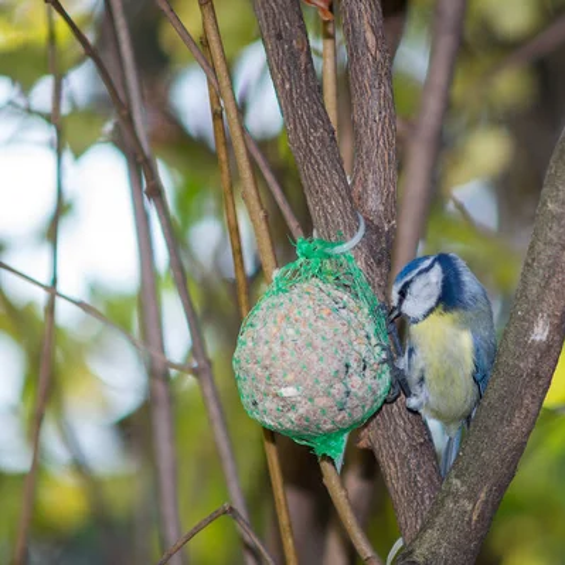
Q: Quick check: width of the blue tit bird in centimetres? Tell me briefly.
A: 3.8 cm, roughly.
